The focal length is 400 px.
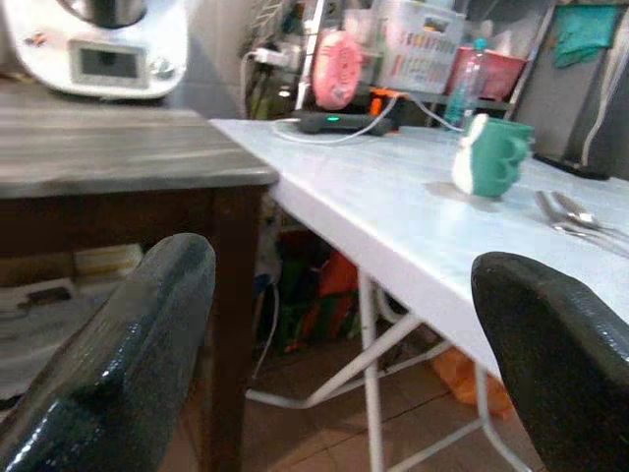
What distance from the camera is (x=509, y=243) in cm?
39.0

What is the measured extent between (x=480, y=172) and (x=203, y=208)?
1.140 feet

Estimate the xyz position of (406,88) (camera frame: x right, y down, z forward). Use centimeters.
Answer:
(21.9, -36.4, 98.6)

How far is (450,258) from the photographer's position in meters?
0.342

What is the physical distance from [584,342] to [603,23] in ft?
4.064

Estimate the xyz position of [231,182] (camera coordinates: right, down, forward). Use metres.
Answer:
(-0.104, -0.063, 0.476)

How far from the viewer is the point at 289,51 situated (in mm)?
881

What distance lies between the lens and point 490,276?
0.304 feet

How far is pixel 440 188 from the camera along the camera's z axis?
21.10 inches

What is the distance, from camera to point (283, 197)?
1.660ft

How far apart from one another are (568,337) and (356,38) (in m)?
1.069

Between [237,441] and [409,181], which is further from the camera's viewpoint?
[237,441]

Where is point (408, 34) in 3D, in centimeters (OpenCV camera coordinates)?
(20.8, -46.5, 91.7)

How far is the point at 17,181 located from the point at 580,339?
444mm

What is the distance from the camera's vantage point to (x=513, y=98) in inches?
46.60

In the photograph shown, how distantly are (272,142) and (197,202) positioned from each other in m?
0.222

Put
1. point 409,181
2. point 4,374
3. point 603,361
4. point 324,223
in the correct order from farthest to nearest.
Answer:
point 4,374
point 409,181
point 324,223
point 603,361

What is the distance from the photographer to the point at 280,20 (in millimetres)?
898

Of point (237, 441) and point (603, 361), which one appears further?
point (237, 441)

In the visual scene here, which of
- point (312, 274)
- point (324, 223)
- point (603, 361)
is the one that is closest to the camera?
point (603, 361)

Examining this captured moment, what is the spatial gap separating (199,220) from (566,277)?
46.8cm

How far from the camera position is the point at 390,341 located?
0.647 metres

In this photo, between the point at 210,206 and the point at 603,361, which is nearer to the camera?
the point at 603,361
